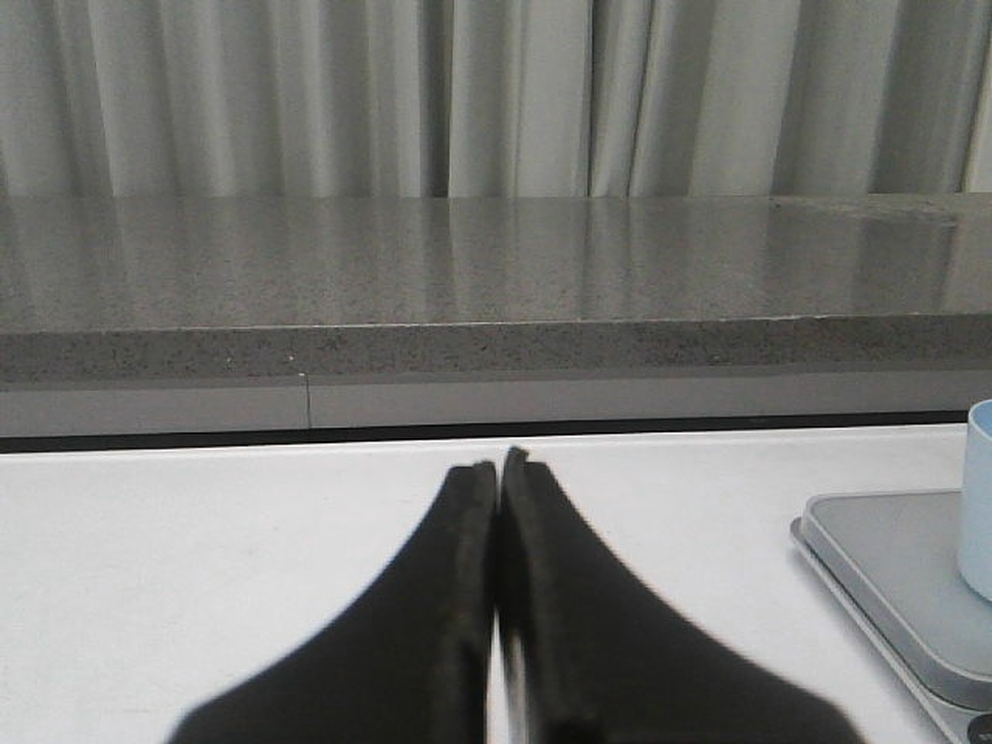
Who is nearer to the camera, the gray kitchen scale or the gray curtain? the gray kitchen scale
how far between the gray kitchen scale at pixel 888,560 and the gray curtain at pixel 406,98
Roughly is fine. 91 centimetres
